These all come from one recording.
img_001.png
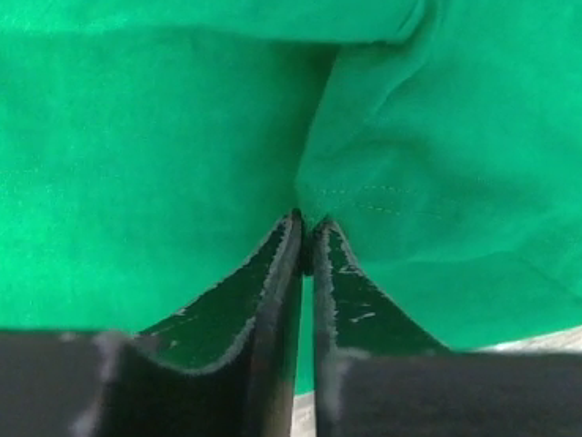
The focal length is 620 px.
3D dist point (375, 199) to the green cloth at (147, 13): 7.6 cm
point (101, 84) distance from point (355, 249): 8.0 cm
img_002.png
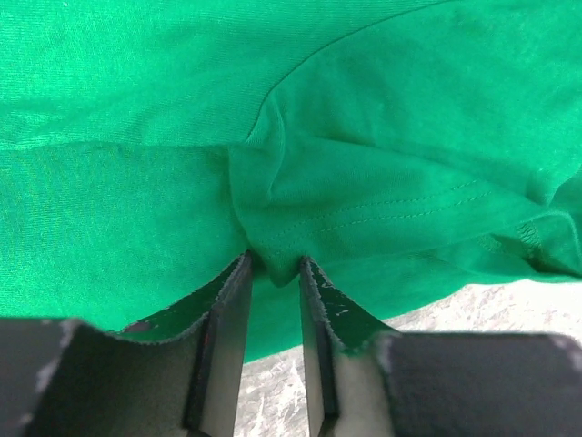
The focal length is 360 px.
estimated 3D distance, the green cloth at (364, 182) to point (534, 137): 8.8 cm
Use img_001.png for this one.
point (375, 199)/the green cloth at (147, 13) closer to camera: the green cloth at (147, 13)
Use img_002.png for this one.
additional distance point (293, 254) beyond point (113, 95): 3.5 cm
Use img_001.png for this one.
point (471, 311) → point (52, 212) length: 12.7 cm
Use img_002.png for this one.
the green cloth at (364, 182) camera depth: 14.4 cm
